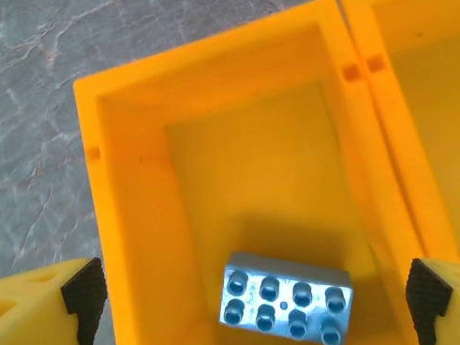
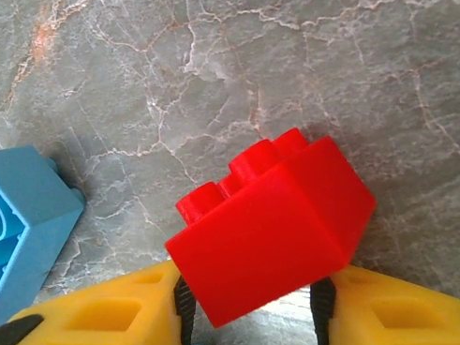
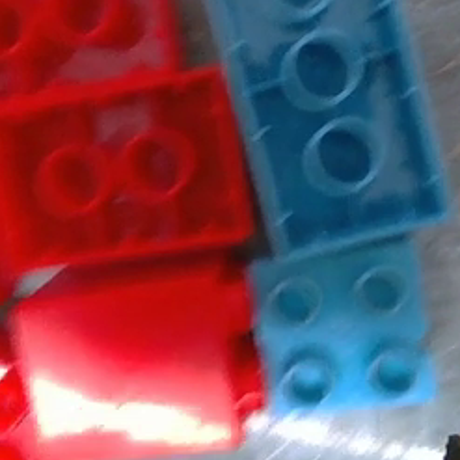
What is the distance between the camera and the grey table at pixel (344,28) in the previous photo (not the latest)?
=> ~8.1 cm
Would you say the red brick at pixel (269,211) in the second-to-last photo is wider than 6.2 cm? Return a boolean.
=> False
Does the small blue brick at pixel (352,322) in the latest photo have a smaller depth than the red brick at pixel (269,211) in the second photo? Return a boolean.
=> False
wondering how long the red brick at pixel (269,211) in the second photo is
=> ~4.2 cm
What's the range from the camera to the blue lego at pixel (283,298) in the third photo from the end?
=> ~18.3 cm
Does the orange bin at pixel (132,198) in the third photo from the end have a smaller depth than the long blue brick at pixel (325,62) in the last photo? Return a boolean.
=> False
